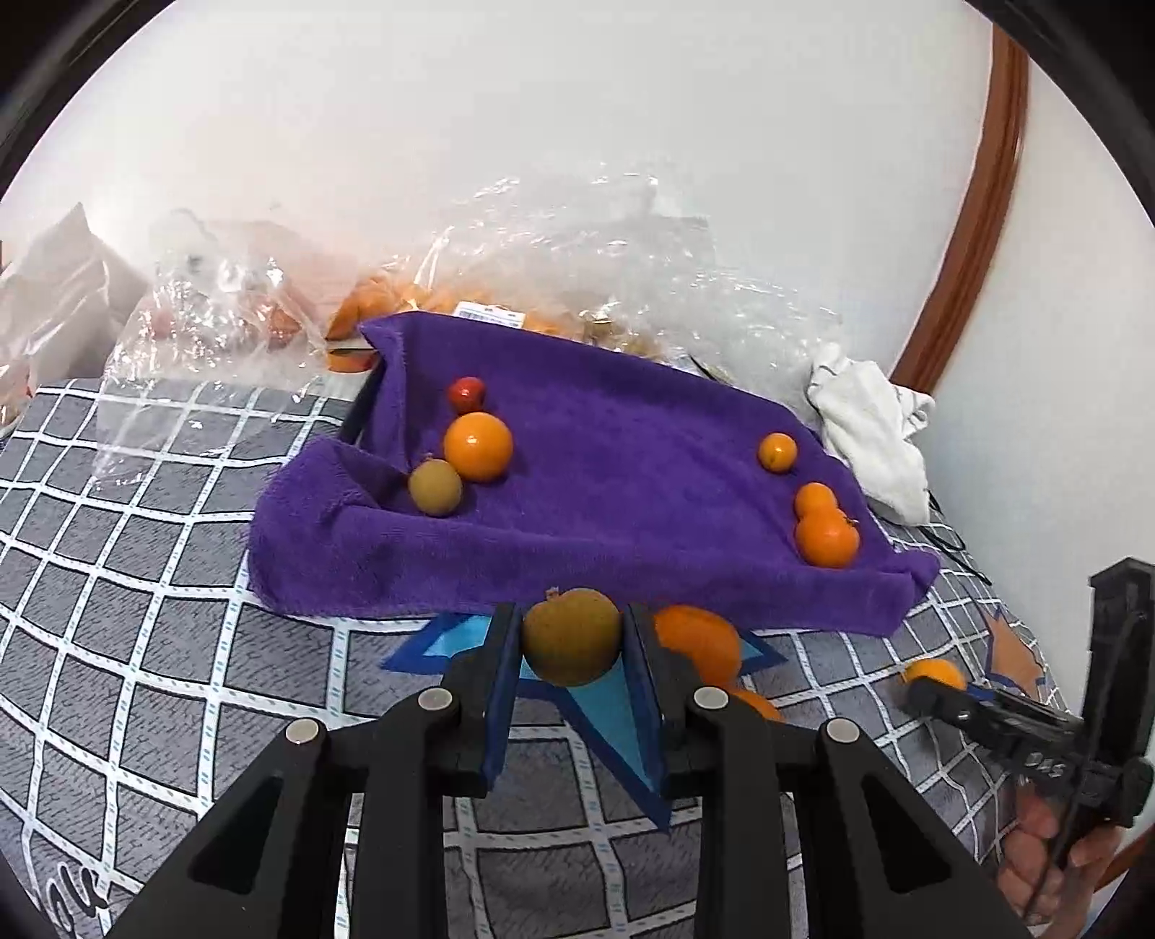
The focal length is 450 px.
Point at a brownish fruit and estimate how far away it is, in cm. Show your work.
Location: (434, 487)
Edge pixels: (415, 468), (455, 508)
Span in pixels = √((455 - 415)² + (508 - 468)²) = 57 px
Real span ≈ 2.5 cm
Distance from the camera = focal length · real span / span in pixels = 450 · 2.5 / 57 = 19.7 cm
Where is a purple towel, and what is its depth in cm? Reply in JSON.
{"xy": [614, 462], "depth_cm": 26.4}
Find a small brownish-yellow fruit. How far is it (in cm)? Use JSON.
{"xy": [571, 636], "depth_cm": 10.6}
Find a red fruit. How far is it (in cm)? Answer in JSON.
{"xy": [465, 394], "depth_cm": 24.4}
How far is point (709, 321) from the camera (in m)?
0.405
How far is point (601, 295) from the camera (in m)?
0.386
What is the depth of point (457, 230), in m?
0.322
